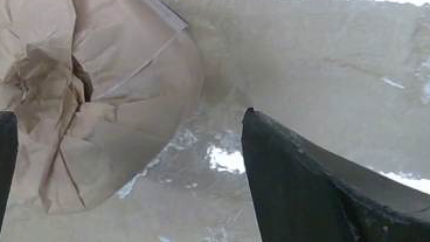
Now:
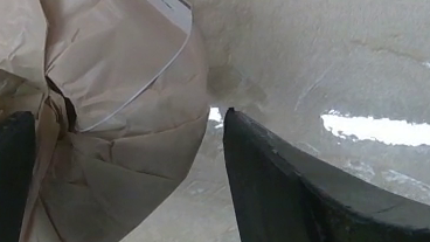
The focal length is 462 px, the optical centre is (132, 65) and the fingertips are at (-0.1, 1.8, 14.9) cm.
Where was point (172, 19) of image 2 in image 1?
[167, 20]
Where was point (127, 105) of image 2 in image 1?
[130, 79]
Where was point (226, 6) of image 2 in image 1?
[219, 27]
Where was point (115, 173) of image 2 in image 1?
[117, 131]
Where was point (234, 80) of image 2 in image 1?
[226, 88]
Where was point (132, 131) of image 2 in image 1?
[132, 98]
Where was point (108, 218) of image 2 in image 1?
[110, 166]
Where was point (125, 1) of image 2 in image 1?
[132, 4]
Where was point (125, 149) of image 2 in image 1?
[126, 112]
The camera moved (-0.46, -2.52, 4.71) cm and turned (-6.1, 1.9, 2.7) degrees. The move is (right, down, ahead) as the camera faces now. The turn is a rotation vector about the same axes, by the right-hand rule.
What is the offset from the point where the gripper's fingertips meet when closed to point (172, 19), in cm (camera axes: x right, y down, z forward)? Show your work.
In image 1: (167, 20)
Lens distortion: small
Without the rotation = (167, 20) rotated by (6.1, -1.9, -2.7) degrees = (149, -31)
Disparity in y = -31 - 19 = -50 px
Pixels from centre = -31 - 65 = -96 px
Depth = (focal length × move down - pixels from centre × move ahead) / disparity = (462 × (-2.52) - (-96) × 4.71) / (-50) = (-1164.24 - (-452.16)) / (-50) = -712.08 / (-50) = 14.2 cm
Right of the camera = (x - centre x) × depth / focal length = (172 - 132) × 14.2 / 462 = 1.2 cm
Down from the camera = (y - centre y) × depth / focal length = (19 - 65) × 14.2 / 462 = -1.4 cm
From the fingertips = (right, down, depth) - fingertips = (1.2, -1.4, 14.2) - (-0.1, 1.8, 14.9) = (1.3, -3.2, -0.7) cm
Between the fingers? no
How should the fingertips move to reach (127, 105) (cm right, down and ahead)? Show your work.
In image 1: (130, 79)
Lens distortion: small
Without the rotation = (130, 79) rotated by (6.1, -1.9, -2.7) degrees = (114, 30)
Disparity in y = 30 - 105 = -75 px
Pixels from centre = 30 - 65 = -35 px
Depth = (focal length × move down - pixels from centre × move ahead) / disparity = (462 × (-2.52) - (-35) × 4.71) / (-75) = (-1164.24 - (-164.85)) / (-75) = -999.39 / (-75) = 13.3 cm
Right of the camera = (x - centre x) × depth / focal length = (127 - 132) × 13.3 / 462 = -0.1 cm
Down from the camera = (y - centre y) × depth / focal length = (105 - 65) × 13.3 / 462 = 1.2 cm
From the fingertips = (right, down, depth) - fingertips = (-0.1, 1.2, 13.3) - (-0.1, 1.8, 14.9) = (0.0, -0.6, -1.6) cm
Between the fingers? maybe
